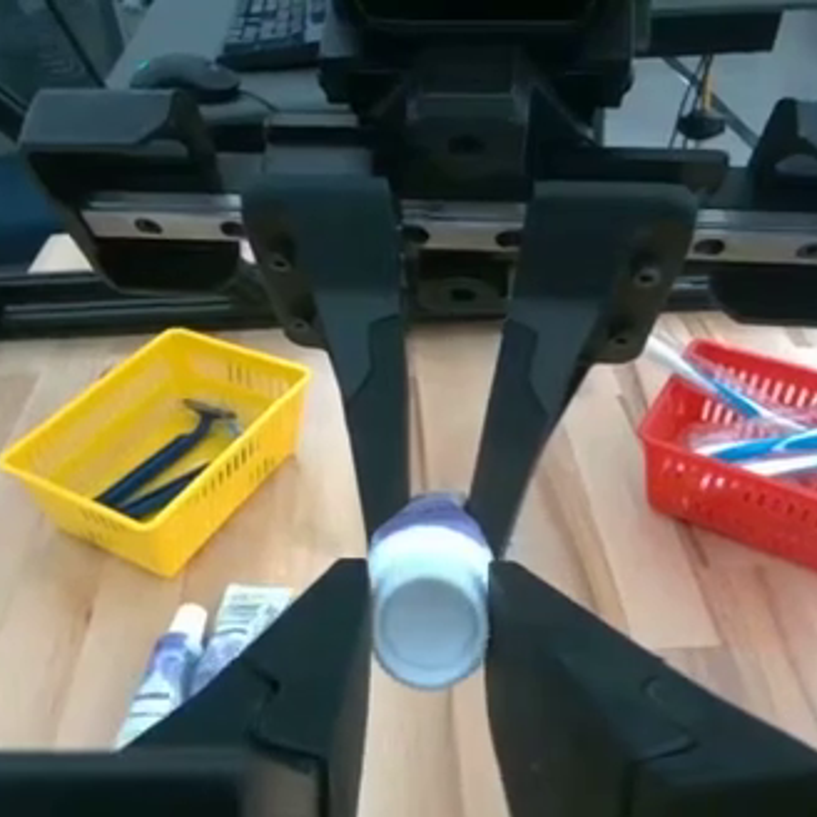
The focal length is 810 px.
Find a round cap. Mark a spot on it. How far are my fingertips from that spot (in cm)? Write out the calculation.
Where the fingertips would meet: at (439, 591), depth ≈ 10.9 cm
Round cap: at (432, 626), depth ≈ 9.7 cm
Ahead = object depth − fingertip depth = 9.7 − 10.9 = -1.2 cm
Right of the fingertips ≈ -0.2 cm
Down from the fingertips ≈ 0.2 cm
Total distance = √(ahead² + right² + down²) = √((-1.2)² + (-0.2)² + 0.2²) = 1.2 cm
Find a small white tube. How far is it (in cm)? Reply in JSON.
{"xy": [178, 648], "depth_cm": 37.9}
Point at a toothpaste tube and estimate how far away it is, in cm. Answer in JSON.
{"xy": [255, 601], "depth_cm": 42.4}
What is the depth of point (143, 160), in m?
0.169
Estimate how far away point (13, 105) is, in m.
0.521
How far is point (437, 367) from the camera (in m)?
0.579
